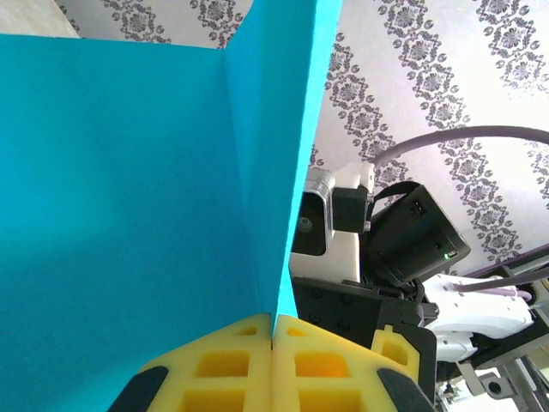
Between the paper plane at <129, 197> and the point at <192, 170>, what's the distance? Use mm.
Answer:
The actual distance between the paper plane at <129, 197> and the point at <192, 170> is close to 26 millimeters.
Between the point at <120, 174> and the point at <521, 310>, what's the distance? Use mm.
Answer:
The actual distance between the point at <120, 174> and the point at <521, 310> is close to 455 millimeters.
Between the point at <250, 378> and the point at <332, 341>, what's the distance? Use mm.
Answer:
The actual distance between the point at <250, 378> and the point at <332, 341> is close to 22 millimeters.
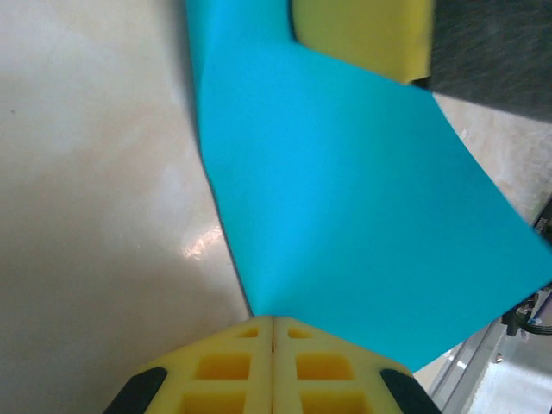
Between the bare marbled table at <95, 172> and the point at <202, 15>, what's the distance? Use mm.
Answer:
The actual distance between the bare marbled table at <95, 172> and the point at <202, 15> is close to 41 millimeters.
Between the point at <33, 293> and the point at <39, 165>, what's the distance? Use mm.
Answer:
The actual distance between the point at <33, 293> and the point at <39, 165> is close to 24 millimeters.
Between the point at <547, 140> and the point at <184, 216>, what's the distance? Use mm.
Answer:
The actual distance between the point at <547, 140> and the point at <184, 216> is close to 394 millimeters.
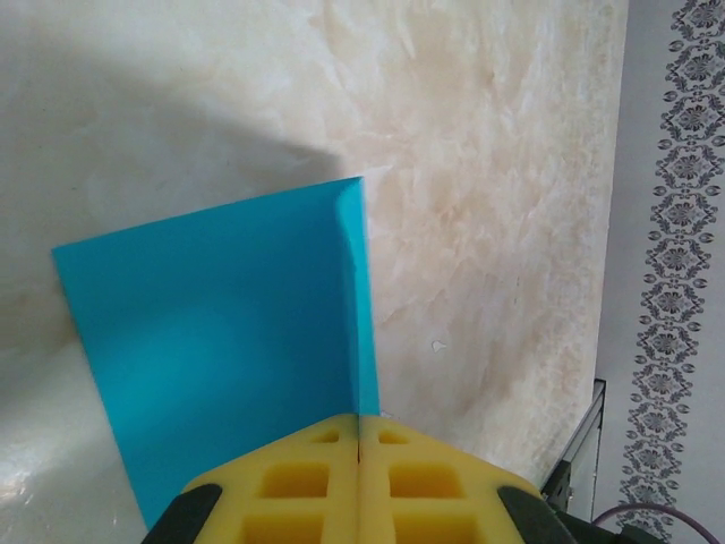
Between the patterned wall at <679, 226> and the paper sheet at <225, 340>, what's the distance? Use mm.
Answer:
The actual distance between the patterned wall at <679, 226> and the paper sheet at <225, 340> is close to 656 millimeters.
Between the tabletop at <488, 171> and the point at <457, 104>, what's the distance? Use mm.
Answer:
The actual distance between the tabletop at <488, 171> and the point at <457, 104> is close to 54 millimeters.
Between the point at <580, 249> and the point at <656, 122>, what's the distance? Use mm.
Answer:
The actual distance between the point at <580, 249> and the point at <656, 122> is close to 265 millimeters.
